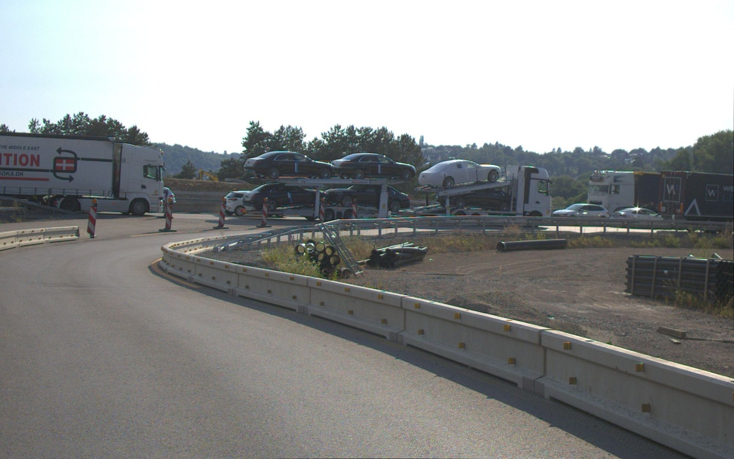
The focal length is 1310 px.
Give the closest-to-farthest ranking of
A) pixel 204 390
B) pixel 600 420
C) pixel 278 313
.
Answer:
1. pixel 600 420
2. pixel 204 390
3. pixel 278 313

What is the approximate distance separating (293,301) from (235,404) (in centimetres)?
929

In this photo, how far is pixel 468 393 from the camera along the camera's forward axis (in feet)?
34.8

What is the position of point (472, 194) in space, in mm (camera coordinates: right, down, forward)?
(6524, -1811, 79189)

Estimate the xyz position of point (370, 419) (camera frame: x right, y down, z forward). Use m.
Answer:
(0.04, 1.37, 9.27)

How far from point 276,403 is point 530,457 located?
2.62 m

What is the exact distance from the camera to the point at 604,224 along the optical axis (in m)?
76.4

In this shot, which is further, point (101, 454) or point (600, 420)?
point (600, 420)

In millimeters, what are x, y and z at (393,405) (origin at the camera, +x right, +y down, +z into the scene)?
(222, 1363, 9954)

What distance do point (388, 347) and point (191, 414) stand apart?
4.75 m

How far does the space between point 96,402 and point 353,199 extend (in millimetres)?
65527

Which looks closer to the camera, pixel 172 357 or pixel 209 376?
pixel 209 376

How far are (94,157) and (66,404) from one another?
5963 cm

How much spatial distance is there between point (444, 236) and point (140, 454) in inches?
2245

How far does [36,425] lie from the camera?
8.99 meters

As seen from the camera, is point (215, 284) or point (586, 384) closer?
point (586, 384)

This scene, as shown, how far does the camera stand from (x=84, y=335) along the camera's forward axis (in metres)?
14.9

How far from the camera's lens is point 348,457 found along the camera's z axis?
309 inches

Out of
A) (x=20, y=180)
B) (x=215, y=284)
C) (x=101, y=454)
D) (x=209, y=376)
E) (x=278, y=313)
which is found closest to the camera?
(x=101, y=454)

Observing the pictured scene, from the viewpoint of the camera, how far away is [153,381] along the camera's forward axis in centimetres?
1114

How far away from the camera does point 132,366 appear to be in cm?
1217

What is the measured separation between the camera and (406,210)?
7697 centimetres

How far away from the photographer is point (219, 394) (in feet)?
34.2
